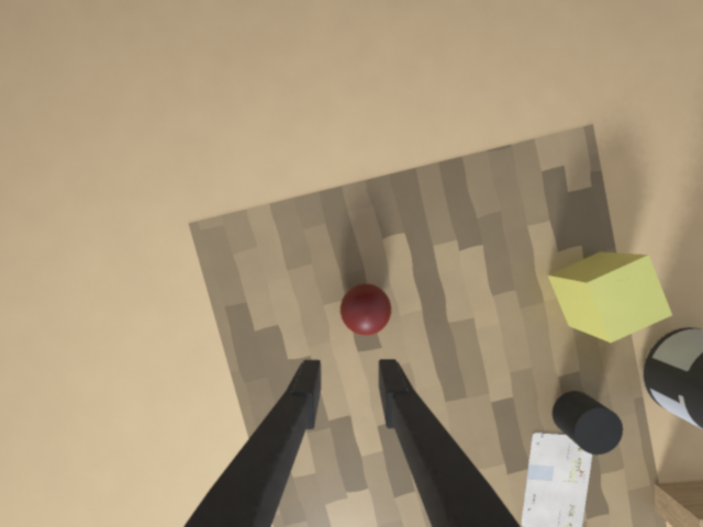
Prompt: Could you tell me the side and height adjustment to line the gripper up with the block at (611, 294)? Reply in plain English.
Response: About 18.3 centimetres right and 2.0 centimetres up.

Prompt: State the lateral offset of the card with respect to the gripper tips. Reply in plain English.
Response: About 17.9 centimetres right, I think.

Prompt: Left or right of the claw is the cylinder at (588, 423)? Reply in plain English.
Response: It's right for the cylinder at (588, 423).

Prompt: How far must you still advance to be level with the card? Reply in plain English.
Response: The card: 13.4 centimetres.

Prompt: how far from the ball are the gripper tips right now
Reply in plain English.
Response: About 9.6 centimetres.

Prompt: Forward gap along the gripper's axis between gripper tips and the spot at pixel (699, 235)? Reply in plain English.
Response: 13.7 centimetres along the approach axis.

